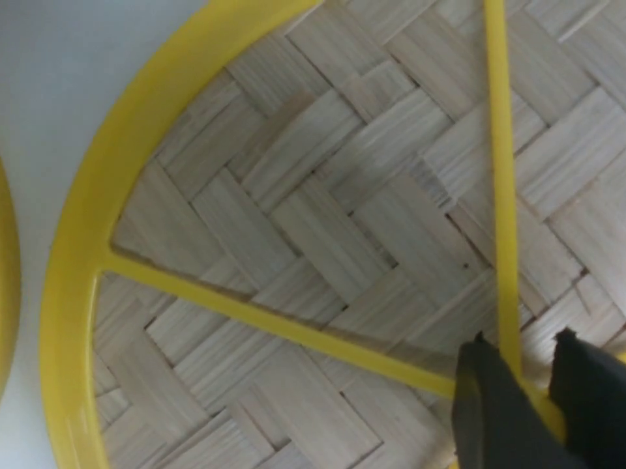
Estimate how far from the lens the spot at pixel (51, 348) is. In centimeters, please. 15.3cm
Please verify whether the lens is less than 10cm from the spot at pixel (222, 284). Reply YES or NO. NO
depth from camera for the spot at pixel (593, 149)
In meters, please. 0.139m
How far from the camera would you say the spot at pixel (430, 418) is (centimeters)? 14.0cm
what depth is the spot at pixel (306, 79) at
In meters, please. 0.144m
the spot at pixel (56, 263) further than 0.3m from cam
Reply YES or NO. NO
